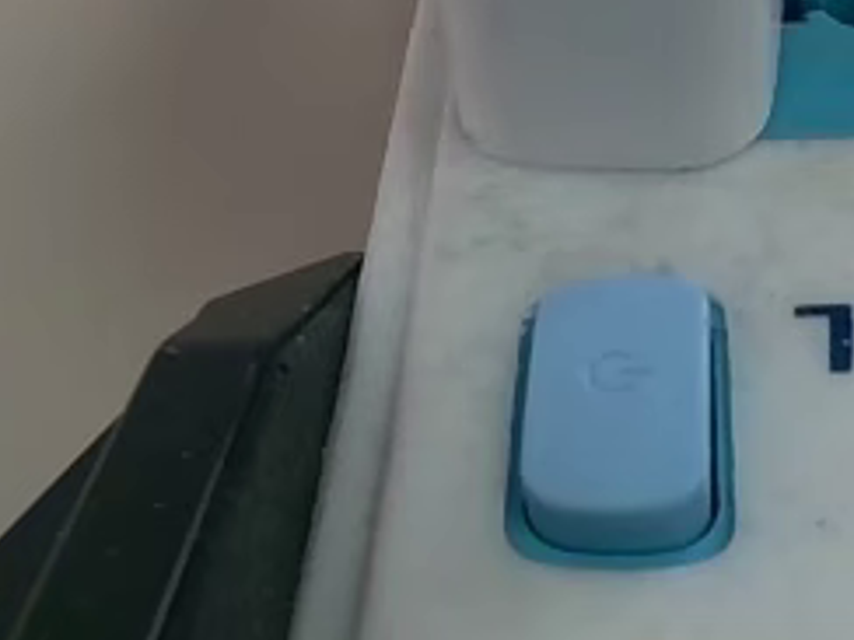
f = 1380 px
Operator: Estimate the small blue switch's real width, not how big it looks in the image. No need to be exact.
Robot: ~1 centimetre.
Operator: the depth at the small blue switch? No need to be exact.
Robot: ~8 centimetres.
